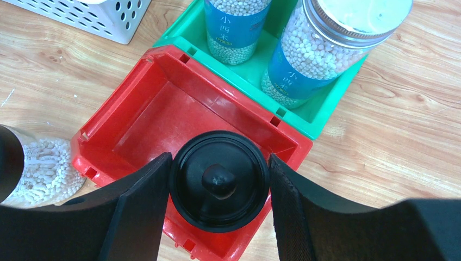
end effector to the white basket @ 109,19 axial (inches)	5.5
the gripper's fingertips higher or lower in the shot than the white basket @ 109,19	lower
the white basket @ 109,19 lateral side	left
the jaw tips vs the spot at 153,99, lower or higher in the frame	lower
